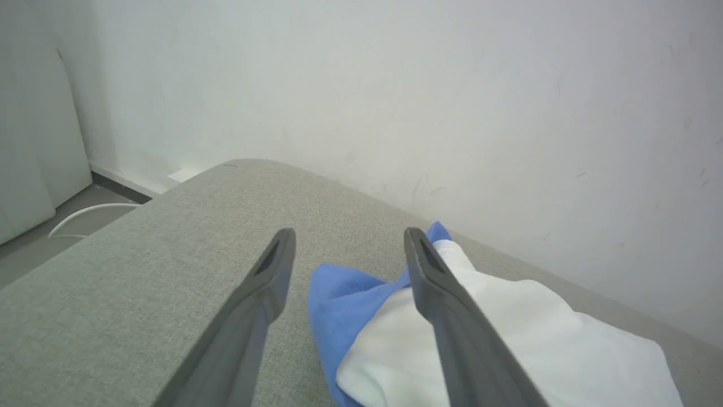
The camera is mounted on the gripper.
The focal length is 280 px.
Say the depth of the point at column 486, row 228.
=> 54.6cm.
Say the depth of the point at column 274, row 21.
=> 46.0cm.
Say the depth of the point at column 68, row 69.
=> 60.3cm.
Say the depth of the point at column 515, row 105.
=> 43.5cm.
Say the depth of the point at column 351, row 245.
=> 29.3cm.
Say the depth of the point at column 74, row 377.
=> 14.5cm.
